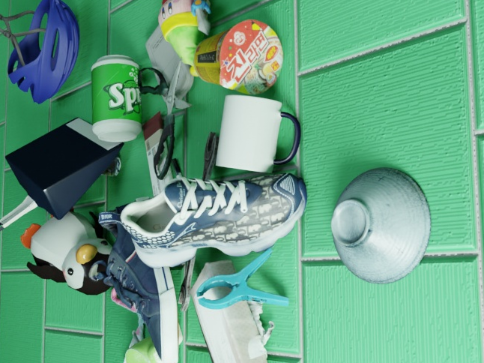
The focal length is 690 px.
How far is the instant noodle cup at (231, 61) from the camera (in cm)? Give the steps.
Opposite edges: (193, 59), (283, 59)
Physical size parallel to the image plane ≈ 12.9 cm
Apparent size = 283 - 193 = 90 px
Depth = focal length × physical size / apparent size = 690 × 12.9 / 90 = 98.9 cm
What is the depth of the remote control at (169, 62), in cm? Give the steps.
Opposite edges: (149, 37), (189, 106)
Physical size parallel to the image plane ≈ 13.4 cm
Apparent size = √((189 - 149)² + (106 - 37)²) = 80 px
Depth = focal length × physical size / apparent size = 690 × 13.4 / 80 = 115.6 cm
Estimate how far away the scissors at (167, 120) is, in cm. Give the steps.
Opposite edges: (180, 59), (160, 180)
Physical size parallel to the image plane ≈ 20.5 cm
Apparent size = √((180 - 160)² + (180 - 59)²) = 123 px
Depth = focal length × physical size / apparent size = 690 × 20.5 / 123 = 115.0 cm
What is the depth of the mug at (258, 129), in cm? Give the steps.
Opposite edges: (219, 133), (301, 133)
Physical size parallel to the image plane ≈ 11.2 cm
Apparent size = 301 - 219 = 82 px
Depth = focal length × physical size / apparent size = 690 × 11.2 / 82 = 94.2 cm
